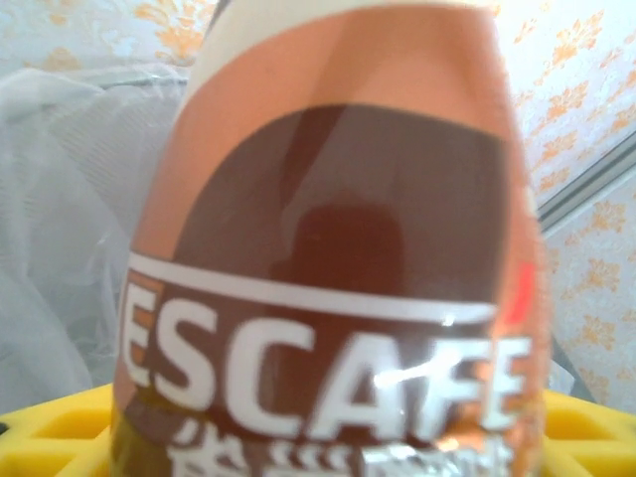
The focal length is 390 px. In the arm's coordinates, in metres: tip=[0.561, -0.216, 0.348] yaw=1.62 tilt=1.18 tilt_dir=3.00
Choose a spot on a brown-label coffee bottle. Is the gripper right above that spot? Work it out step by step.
Brown-label coffee bottle: pixel (334, 308)
Spot straight below the gripper: (318, 384)
Error right in the image ≈ -0.017 m, after correcting for the viewing angle (in raw pixels, the point is right of the landing spot)
Error up in the image ≈ -0.008 m, after correcting for the viewing angle (in raw pixels, the point is above the landing spot)
Image right, in the arm's axes = (cos(yaw), sin(yaw)) = (cos(1.62), sin(1.62)) = (-0.049, 0.999)
Image up, in the arm's axes = (-sin(yaw), cos(yaw)) = (-0.999, -0.049)
Move = error right × image right + error up × image up = -0.017 × (-0.049, 0.999) + (-0.008) × (-0.999, -0.049) = (0.009, -0.017) m
New position = tip + move = (0.561, -0.216) + (0.009, -0.017) = (0.570, -0.233) m
Length of the move = √(0.009² + (-0.017)²) = 0.019 m
Lined up (within 0.02 m)? 0.019 < 0.02, so yes
